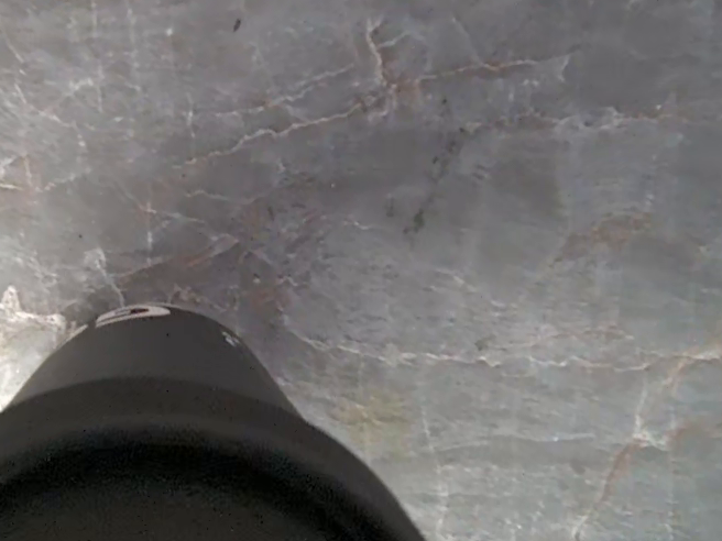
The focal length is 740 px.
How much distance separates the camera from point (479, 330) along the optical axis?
0.215 m

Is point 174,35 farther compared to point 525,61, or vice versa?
point 525,61

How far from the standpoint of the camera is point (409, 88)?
19.8 centimetres

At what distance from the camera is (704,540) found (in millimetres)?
245

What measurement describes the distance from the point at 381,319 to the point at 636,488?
86 millimetres

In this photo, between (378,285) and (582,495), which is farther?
(582,495)

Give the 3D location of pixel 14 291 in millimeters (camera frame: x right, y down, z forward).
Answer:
(-90, 5, 179)

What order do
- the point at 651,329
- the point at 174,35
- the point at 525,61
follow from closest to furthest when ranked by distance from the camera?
1. the point at 174,35
2. the point at 525,61
3. the point at 651,329

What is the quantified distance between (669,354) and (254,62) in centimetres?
13.3

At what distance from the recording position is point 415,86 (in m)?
0.199

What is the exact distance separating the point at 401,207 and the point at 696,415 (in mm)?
98

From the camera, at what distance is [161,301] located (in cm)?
19.0

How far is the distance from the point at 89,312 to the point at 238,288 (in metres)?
0.040

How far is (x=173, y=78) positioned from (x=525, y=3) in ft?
0.286

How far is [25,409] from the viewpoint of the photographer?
81 millimetres

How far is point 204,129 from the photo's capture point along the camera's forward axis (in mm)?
186

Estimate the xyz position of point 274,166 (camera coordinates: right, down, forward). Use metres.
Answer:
(-0.023, -0.025, 0.192)

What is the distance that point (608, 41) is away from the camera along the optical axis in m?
0.210

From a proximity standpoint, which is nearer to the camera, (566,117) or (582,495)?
(566,117)

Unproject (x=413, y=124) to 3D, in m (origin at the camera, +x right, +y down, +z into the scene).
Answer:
(0.011, -0.034, 0.200)

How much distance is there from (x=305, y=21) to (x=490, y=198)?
2.51 inches

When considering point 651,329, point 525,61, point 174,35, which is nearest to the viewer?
point 174,35

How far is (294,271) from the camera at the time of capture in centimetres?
19.9
